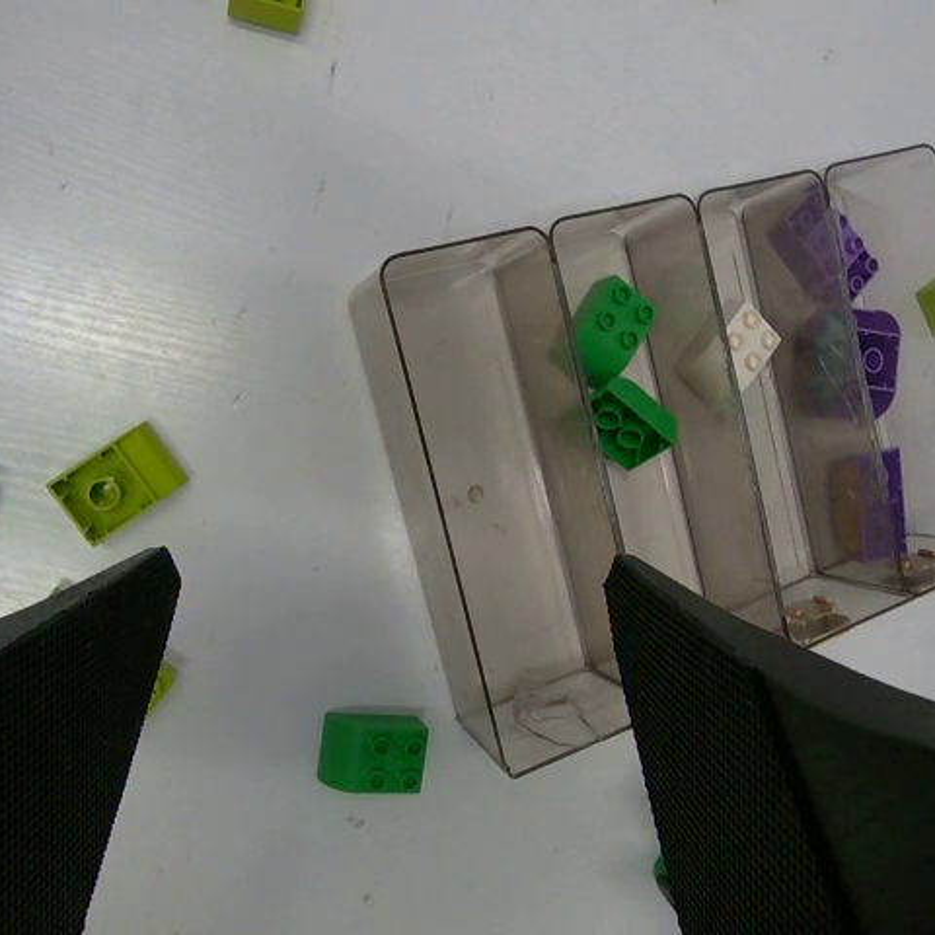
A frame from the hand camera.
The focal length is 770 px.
> If the dark green lego at pixel (639, 429) is towed to the right on screen, is it being pulled toward the green brick at pixel (371, 750)? Return JSON.
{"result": "no"}
> A person facing the same way as the camera: which side of the green brick at pixel (371, 750) is the dark green lego at pixel (639, 429) on for them, right or left? Return JSON.
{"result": "right"}
> Suppose you tipped the photo onto its side so its top edge faced right. Which of the green brick at pixel (371, 750) or the dark green lego at pixel (639, 429) would sit nearer the right edge? Return JSON.
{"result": "the dark green lego"}
> With y growing downward, would a filter keeping objects whose y is smaller than the y of the green brick at pixel (371, 750) keep the dark green lego at pixel (639, 429)? Return JSON.
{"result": "yes"}
